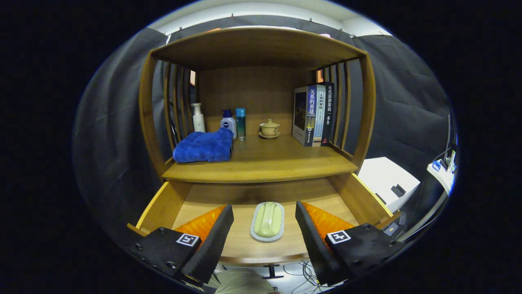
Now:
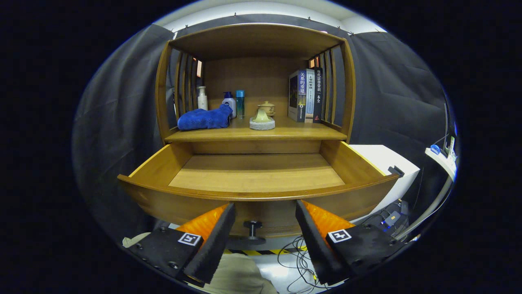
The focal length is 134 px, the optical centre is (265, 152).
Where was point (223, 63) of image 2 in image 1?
[219, 74]
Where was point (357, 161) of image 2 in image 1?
[366, 196]
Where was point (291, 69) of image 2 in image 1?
[297, 81]
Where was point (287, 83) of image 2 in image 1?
[292, 98]
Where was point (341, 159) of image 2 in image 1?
[350, 191]
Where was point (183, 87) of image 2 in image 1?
[175, 106]
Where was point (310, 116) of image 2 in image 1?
[319, 140]
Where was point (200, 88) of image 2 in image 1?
[195, 105]
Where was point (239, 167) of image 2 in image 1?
[245, 201]
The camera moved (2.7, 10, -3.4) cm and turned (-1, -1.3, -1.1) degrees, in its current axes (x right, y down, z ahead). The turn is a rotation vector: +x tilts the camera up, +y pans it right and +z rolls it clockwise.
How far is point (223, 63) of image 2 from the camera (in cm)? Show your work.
Same point in image 1: (219, 74)
Lens distortion: too large to triangulate
Depth by eye ≈ 47.8 cm
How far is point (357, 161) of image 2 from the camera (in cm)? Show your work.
Same point in image 1: (366, 196)
Lens distortion: too large to triangulate
Depth by eye ≈ 26.0 cm
